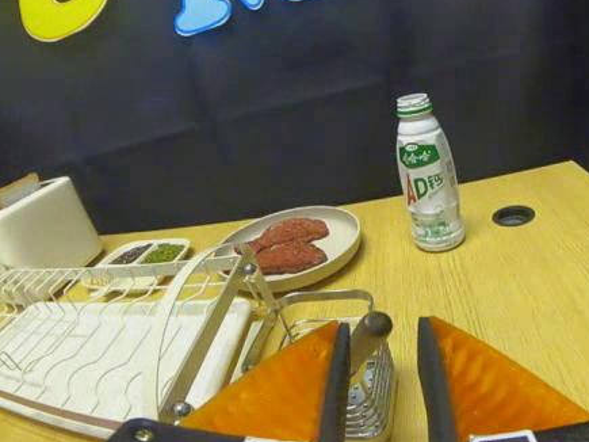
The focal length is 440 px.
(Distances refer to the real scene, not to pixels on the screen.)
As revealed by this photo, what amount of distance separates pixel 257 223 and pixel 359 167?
0.650ft

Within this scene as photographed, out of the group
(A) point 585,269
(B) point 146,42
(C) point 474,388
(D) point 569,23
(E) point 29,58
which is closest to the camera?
(C) point 474,388

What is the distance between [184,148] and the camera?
0.781 meters

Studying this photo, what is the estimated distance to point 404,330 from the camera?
1.255 ft

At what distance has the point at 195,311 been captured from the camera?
49.6 centimetres

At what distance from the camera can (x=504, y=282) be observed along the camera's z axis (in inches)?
15.63

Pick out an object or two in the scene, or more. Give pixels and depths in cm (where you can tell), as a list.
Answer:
- spoon [370,327]
- cream toaster [33,225]: 60.8 cm
- beige oval plate [344,233]
- small drink bottle [429,176]: 44.8 cm
- white wire dish rack [84,343]
- small white dish [149,255]

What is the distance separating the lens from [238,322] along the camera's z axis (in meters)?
0.446

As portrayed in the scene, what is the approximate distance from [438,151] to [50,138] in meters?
0.798

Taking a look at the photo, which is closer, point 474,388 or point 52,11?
point 474,388

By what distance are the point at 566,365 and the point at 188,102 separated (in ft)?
2.323

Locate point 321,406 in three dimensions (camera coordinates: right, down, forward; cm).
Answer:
(0.4, 5.2, 10.0)

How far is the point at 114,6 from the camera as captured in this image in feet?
2.271

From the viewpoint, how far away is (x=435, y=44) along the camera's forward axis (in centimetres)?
59.7

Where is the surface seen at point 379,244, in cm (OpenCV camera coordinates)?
(10.7, 3.6, 56.1)

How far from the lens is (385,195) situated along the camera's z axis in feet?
2.382

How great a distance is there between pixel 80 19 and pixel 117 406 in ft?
2.512

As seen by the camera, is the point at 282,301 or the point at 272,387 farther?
the point at 282,301
